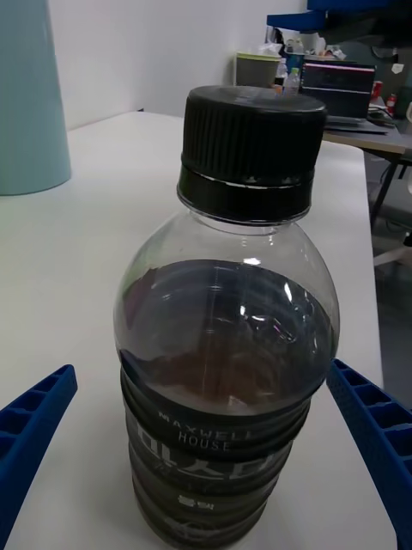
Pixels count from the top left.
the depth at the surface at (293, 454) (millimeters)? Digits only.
191
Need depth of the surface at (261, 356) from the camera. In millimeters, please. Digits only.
88
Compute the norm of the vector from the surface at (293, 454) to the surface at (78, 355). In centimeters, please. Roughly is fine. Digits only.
15
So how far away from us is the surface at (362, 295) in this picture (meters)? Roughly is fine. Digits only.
0.32
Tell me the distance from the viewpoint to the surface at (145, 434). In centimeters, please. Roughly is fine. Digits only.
10
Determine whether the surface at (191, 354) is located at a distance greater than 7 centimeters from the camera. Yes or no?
Yes.
